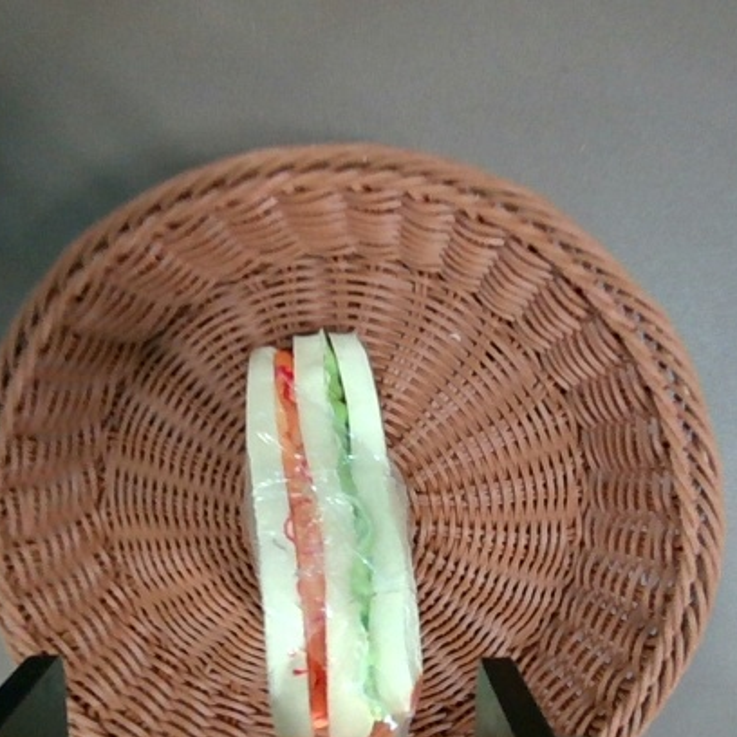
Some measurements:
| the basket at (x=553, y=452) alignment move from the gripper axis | 4.2 inches to the right, 1.0 inches up |
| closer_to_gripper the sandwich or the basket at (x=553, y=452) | the sandwich |
